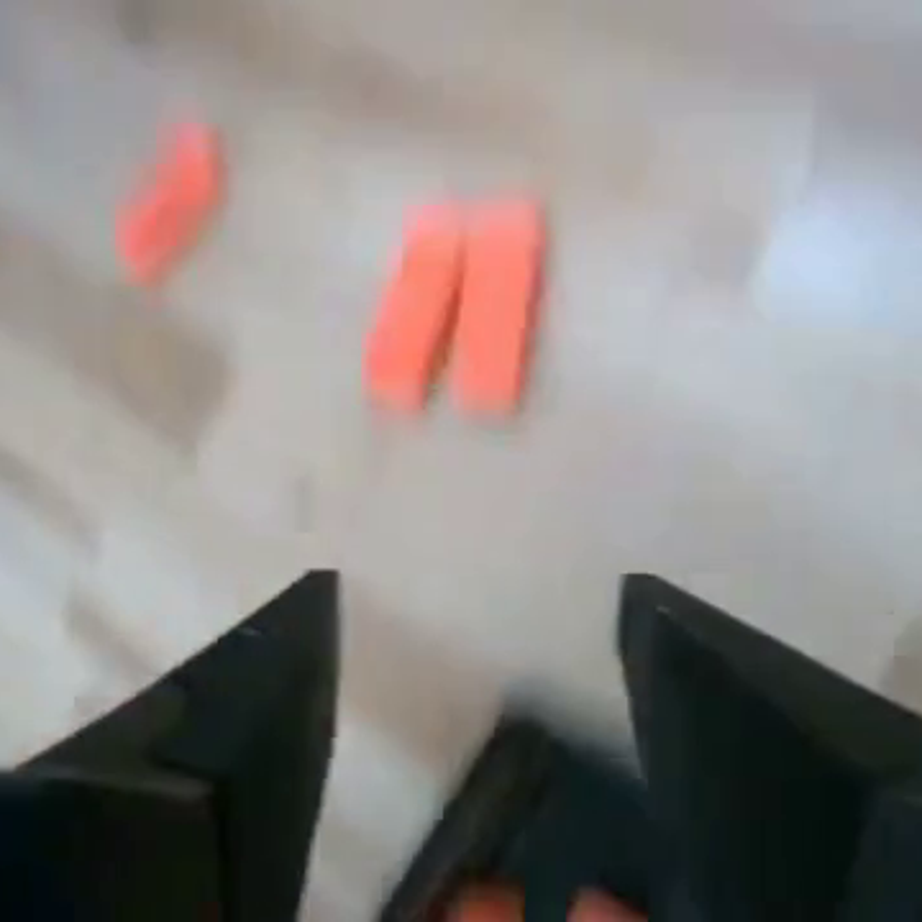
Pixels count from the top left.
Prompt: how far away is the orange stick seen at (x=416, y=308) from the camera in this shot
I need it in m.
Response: approximately 0.263m

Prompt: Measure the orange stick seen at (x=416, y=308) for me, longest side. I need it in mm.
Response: approximately 69mm

